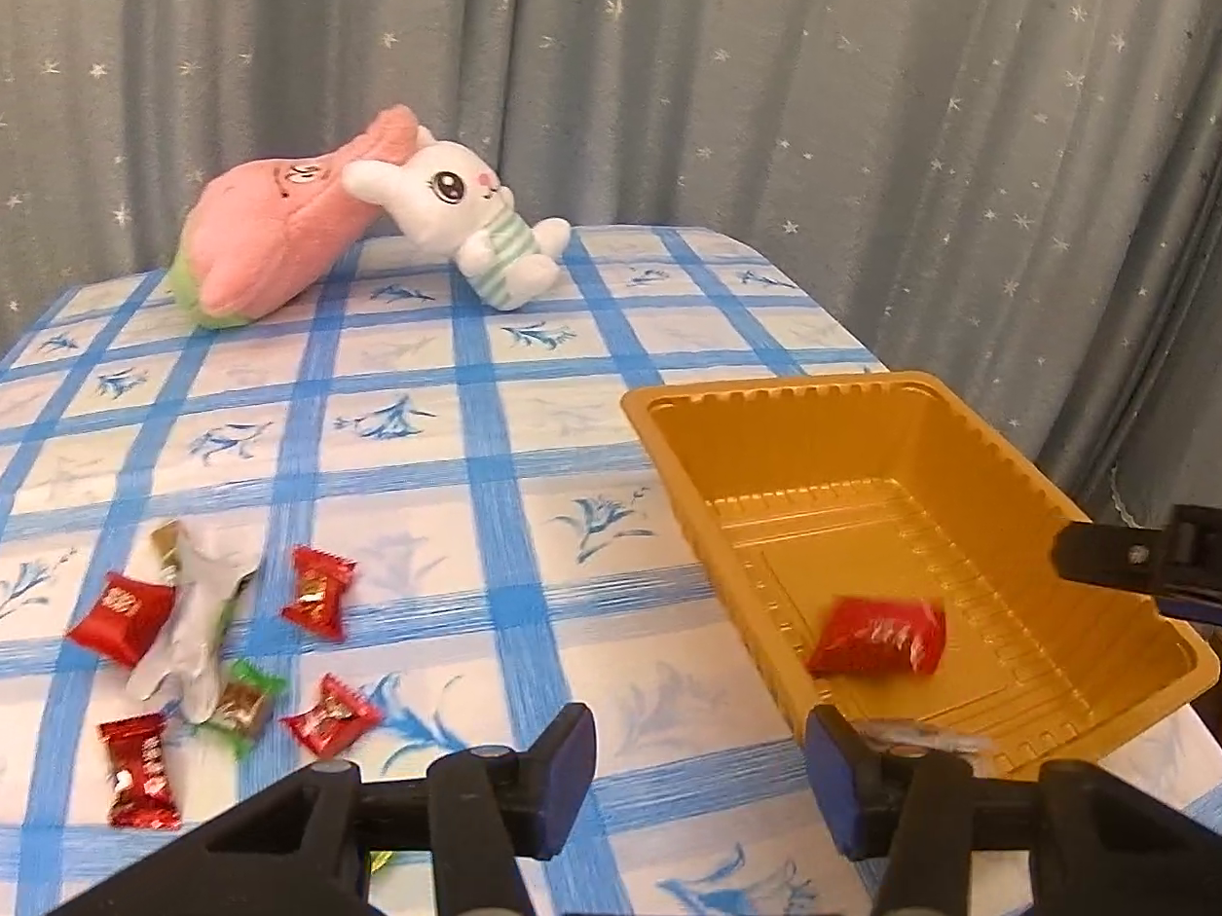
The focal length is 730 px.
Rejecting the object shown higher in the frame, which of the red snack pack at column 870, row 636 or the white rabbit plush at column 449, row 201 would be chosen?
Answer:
The red snack pack
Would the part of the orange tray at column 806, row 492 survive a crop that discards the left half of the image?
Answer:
Yes
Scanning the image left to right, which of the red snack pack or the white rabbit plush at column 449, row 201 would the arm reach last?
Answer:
The red snack pack
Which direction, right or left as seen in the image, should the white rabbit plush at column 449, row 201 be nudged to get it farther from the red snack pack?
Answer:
Left
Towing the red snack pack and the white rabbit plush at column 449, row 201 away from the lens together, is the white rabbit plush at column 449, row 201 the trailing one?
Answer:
No
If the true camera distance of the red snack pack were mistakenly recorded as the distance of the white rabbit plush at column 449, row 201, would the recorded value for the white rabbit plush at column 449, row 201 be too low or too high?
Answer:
Too low
